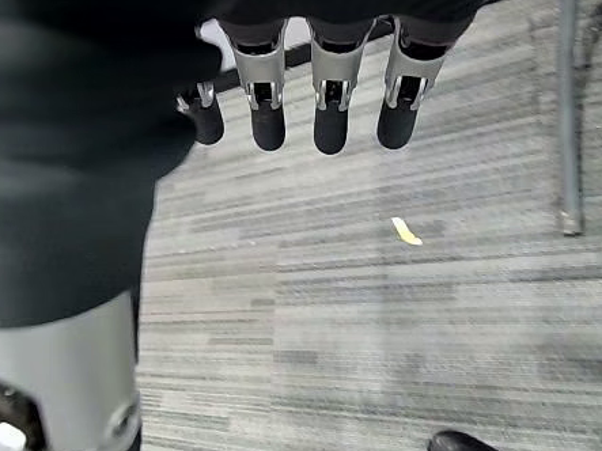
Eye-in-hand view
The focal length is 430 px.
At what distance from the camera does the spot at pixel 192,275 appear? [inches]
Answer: approx. 34.1 in
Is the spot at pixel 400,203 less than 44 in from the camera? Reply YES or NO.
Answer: YES
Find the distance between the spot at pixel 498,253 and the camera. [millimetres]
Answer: approx. 605 mm
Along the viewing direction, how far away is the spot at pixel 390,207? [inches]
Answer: approx. 27.6 in
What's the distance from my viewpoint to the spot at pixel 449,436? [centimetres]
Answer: approx. 56.9 cm
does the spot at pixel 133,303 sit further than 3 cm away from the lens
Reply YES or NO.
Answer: YES
